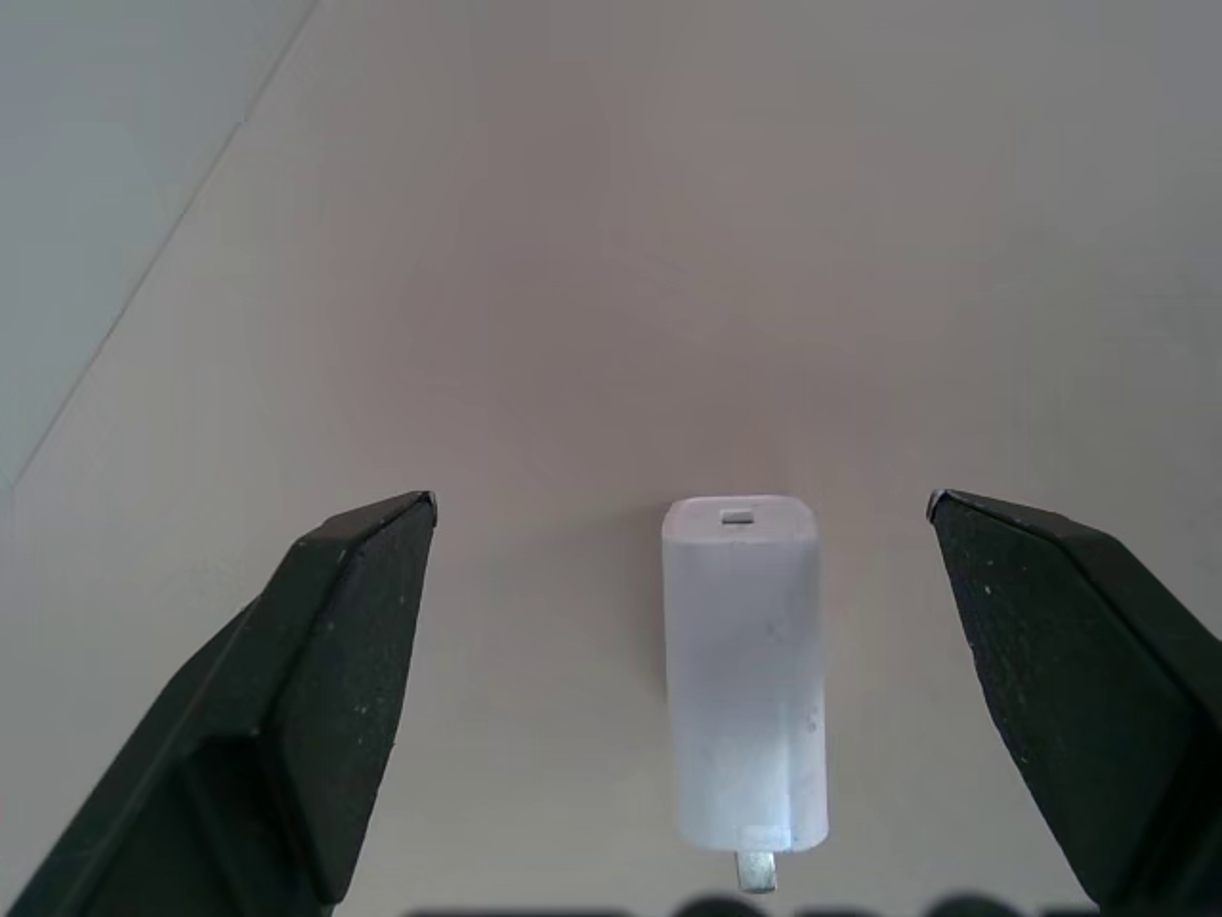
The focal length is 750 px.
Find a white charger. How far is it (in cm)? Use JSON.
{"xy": [743, 698], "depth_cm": 11.3}
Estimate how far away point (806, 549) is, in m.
0.113
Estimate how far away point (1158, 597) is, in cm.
6.8
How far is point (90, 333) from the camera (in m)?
0.174
